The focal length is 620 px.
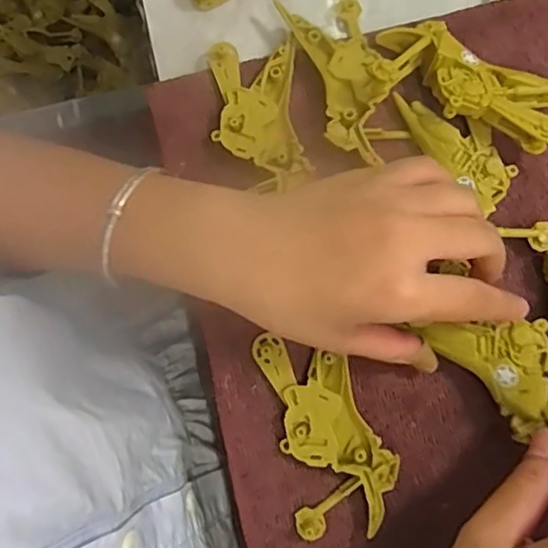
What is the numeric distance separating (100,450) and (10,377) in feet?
0.189

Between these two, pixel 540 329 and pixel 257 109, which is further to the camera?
pixel 257 109

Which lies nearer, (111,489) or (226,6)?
(111,489)

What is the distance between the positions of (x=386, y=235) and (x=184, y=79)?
16.0 cm

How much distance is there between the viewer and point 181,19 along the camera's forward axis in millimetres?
343

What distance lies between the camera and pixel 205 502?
1.253ft

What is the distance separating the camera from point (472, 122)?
311 mm

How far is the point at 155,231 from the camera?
266 millimetres

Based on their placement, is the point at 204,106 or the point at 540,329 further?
the point at 204,106

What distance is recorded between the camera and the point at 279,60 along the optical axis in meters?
0.322

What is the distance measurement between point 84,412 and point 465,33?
26.5 centimetres

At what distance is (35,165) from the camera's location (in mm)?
303

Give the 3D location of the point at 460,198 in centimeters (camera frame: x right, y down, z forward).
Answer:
(8.1, -3.3, 26.1)

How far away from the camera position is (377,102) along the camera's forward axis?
316mm

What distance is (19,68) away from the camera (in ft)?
2.024

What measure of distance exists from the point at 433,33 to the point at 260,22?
99 millimetres

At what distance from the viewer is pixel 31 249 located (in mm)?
296

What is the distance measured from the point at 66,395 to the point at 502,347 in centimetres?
19.4

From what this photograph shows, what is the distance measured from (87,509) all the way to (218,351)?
0.096 m

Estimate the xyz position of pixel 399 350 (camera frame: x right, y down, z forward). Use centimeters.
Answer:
(5.9, 3.4, 29.3)

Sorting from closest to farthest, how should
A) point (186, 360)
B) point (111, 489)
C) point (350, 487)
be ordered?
1. point (111, 489)
2. point (350, 487)
3. point (186, 360)

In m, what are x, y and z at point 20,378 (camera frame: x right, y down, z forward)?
(-0.090, 0.036, 0.237)

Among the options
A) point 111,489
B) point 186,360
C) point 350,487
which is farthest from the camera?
point 186,360
